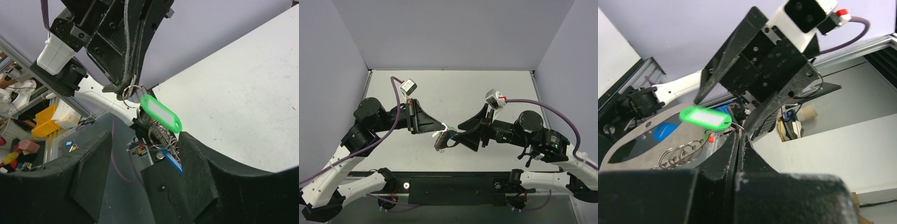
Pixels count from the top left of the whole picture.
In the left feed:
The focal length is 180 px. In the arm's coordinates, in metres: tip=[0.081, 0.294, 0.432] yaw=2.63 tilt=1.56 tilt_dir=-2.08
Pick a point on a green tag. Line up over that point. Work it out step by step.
Green tag: at (161, 112)
Where the gripper would land: (221, 219)
Offset right in the image ~ 0.016 m (as if seen from straight overhead; perspective puts the point's pixel left of the landing spot)
Offset up in the image ~ 0.017 m
Image right, in the arm's axes = (cos(yaw), sin(yaw)) = (cos(2.63), sin(2.63)) = (-0.872, 0.490)
Image up, in the arm's axes = (-sin(yaw), cos(yaw)) = (-0.490, -0.872)
Move = offset right * image right + offset up * image up = 0.016 * (-0.872, 0.490) + 0.017 * (-0.490, -0.872) = (-0.022, -0.007) m
Goal = tip + move = (0.081, 0.294) + (-0.022, -0.007) = (0.059, 0.287) m
Length of the move = sqrt((-0.022)**2 + (-0.007)**2) = 0.023 m
Lined up already (within 0.02 m)? 0.023 >= 0.02, so no
